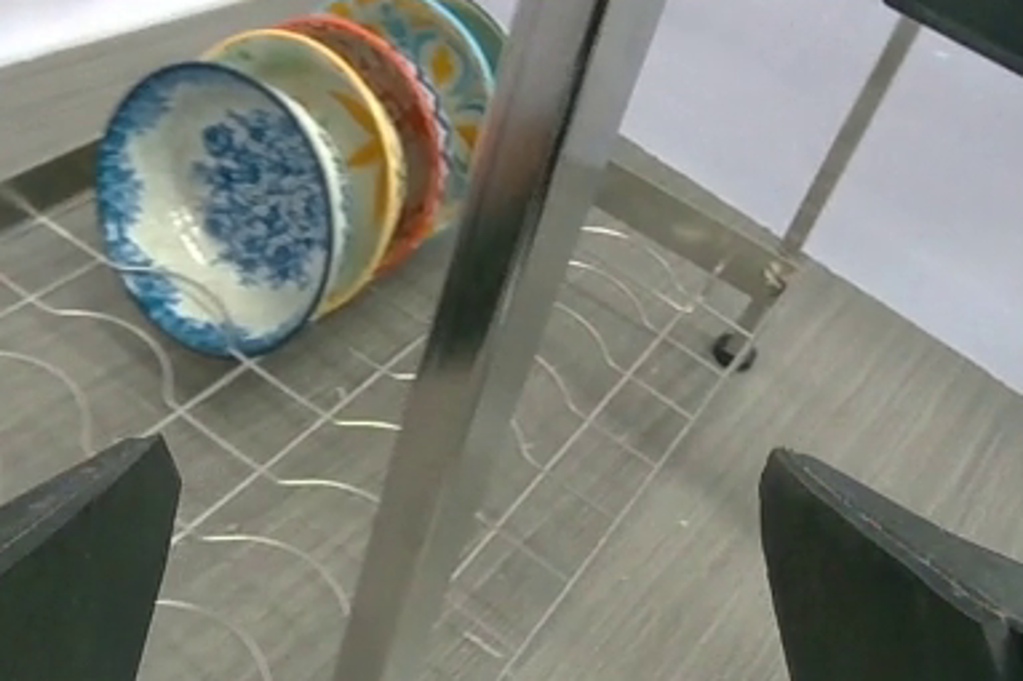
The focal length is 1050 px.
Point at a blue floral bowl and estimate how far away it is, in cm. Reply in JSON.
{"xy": [217, 172], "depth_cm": 46.0}
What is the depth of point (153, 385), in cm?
46.6
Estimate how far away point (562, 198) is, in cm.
13.1
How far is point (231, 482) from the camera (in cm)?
44.0
